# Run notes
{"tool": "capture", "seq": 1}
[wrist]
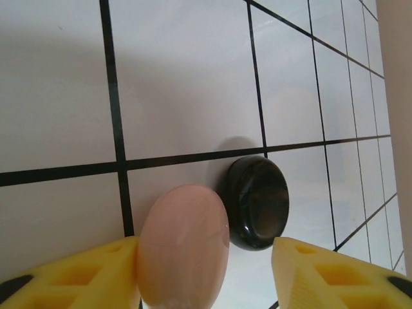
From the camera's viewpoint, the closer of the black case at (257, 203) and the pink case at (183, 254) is the pink case.
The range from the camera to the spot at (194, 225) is 3.3 inches.
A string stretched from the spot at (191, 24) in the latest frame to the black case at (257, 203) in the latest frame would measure 3.8 inches.
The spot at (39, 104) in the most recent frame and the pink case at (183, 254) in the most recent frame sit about 2.6 inches from each other.
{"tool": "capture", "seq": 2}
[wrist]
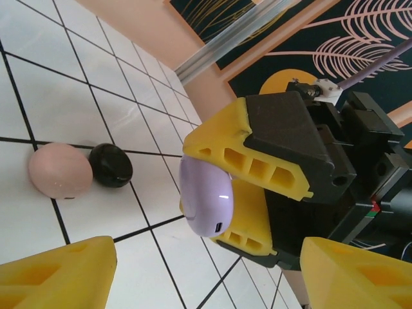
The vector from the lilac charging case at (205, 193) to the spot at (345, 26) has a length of 28.5 inches.
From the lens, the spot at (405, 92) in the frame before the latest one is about 18.7 inches away.
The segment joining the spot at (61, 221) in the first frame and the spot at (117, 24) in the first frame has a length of 3.1 inches.
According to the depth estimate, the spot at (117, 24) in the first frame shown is 4.0 inches from the camera.
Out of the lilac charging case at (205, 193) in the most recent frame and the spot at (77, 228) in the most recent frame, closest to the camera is the lilac charging case at (205, 193) in the most recent frame.
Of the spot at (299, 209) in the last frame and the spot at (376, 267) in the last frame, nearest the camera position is the spot at (376, 267) in the last frame.
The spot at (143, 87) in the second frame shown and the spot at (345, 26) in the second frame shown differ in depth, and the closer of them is the spot at (143, 87) in the second frame shown.
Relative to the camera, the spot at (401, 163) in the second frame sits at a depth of 4.2 inches.
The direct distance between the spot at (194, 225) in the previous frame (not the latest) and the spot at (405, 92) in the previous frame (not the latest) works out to 22.2 inches.
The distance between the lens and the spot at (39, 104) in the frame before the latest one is 3.2 inches.
